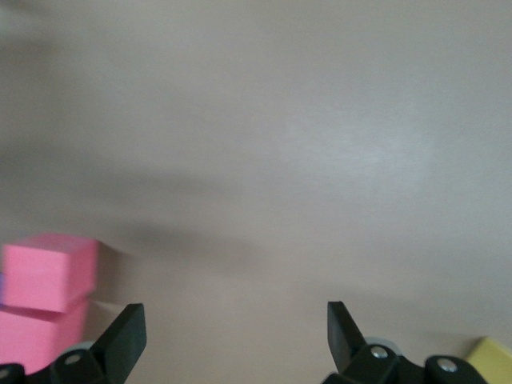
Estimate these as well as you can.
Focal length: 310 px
Input: Is the gripper's horizontal pixel coordinate smaller or larger than the pink block seen at (49,267)'s, when x is measured from the right edge of the camera image?
Output: Smaller.
Input: Suppose a caption reads 'the pink block seen at (49,267) appears on the right side of the yellow block seen at (491,358)'. Is the caption in error?
Output: Yes.
